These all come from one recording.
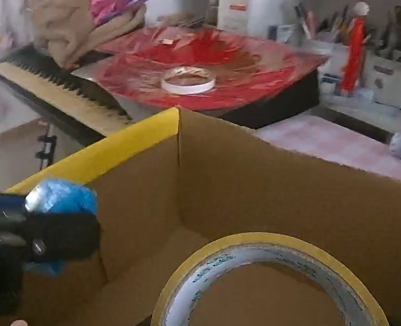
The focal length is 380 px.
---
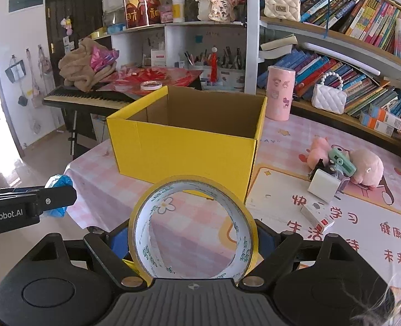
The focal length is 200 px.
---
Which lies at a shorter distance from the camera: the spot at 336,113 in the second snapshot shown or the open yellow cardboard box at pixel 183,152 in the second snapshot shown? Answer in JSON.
{"result": "open yellow cardboard box at pixel 183,152 in the second snapshot shown"}

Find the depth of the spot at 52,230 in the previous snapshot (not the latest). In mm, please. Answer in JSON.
{"result_mm": 132}

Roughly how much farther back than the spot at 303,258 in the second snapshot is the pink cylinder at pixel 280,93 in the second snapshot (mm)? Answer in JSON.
{"result_mm": 476}

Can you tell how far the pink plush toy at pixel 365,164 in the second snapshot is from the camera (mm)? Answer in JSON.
{"result_mm": 315}

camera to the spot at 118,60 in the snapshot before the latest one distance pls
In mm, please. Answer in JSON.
{"result_mm": 683}

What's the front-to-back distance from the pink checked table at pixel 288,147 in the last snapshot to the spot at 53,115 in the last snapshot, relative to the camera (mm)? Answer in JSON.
{"result_mm": 1589}

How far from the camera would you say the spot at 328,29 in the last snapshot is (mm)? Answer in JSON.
{"result_mm": 462}

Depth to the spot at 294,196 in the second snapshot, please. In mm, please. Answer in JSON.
{"result_mm": 336}

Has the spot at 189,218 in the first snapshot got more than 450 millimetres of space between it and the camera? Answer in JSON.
{"result": false}

